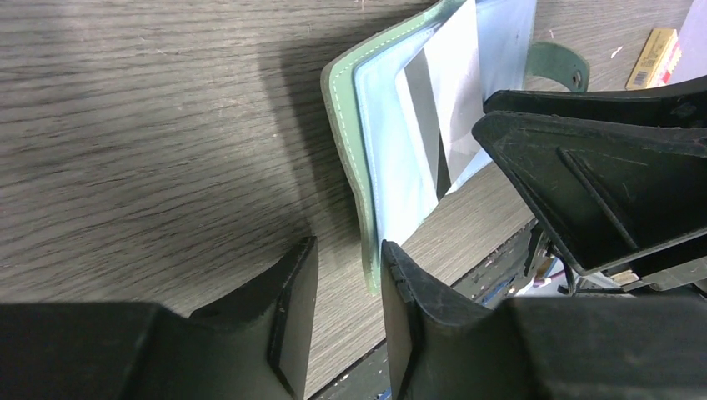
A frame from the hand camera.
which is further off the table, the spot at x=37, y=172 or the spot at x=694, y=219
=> the spot at x=694, y=219
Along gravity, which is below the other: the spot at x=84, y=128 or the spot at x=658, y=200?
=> the spot at x=84, y=128
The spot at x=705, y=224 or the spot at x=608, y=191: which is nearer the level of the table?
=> the spot at x=608, y=191
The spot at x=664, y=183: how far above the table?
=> 9.3 cm
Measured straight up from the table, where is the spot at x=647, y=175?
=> 8.7 cm
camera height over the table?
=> 10.2 cm
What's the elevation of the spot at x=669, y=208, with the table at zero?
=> 9.8 cm
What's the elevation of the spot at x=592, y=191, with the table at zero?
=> 7.3 cm
